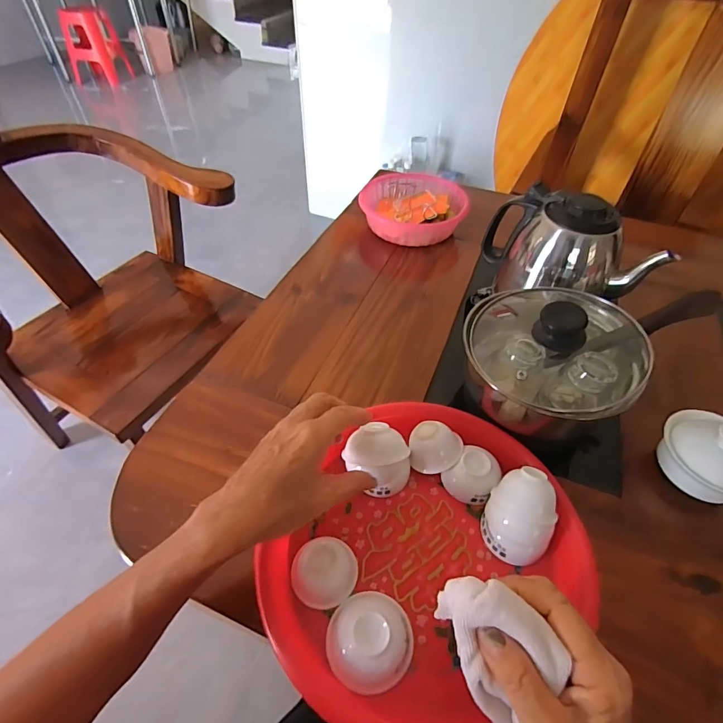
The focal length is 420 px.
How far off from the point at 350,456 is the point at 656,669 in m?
0.275

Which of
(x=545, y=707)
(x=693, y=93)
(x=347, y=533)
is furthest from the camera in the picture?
(x=693, y=93)

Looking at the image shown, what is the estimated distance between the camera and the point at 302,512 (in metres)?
0.274

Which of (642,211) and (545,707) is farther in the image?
(642,211)

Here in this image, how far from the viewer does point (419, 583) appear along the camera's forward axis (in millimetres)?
331

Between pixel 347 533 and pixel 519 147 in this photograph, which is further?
pixel 519 147

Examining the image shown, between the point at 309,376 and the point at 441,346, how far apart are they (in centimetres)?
16.4

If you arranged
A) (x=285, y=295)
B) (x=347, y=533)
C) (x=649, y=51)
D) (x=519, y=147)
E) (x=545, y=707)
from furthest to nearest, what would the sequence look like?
(x=519, y=147) → (x=649, y=51) → (x=285, y=295) → (x=347, y=533) → (x=545, y=707)

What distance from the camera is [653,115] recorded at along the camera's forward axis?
1.232 meters

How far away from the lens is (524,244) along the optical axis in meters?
0.498

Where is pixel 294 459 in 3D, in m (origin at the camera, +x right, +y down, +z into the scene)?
(-0.044, 0.065, 0.275)

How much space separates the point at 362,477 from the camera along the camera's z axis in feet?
1.066

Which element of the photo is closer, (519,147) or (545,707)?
(545,707)

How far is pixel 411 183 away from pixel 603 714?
0.701 m

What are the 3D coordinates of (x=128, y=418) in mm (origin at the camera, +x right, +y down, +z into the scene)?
(-457, 111, 814)

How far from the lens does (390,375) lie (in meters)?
0.479

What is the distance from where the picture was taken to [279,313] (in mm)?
540

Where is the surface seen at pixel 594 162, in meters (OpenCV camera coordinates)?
(0.772, -0.659, 1.379)

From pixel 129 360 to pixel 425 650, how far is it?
0.872 meters

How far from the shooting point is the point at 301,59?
1.693 meters

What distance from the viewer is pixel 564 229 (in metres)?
0.460

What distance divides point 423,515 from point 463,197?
0.516 m

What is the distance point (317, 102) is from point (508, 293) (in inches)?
70.51
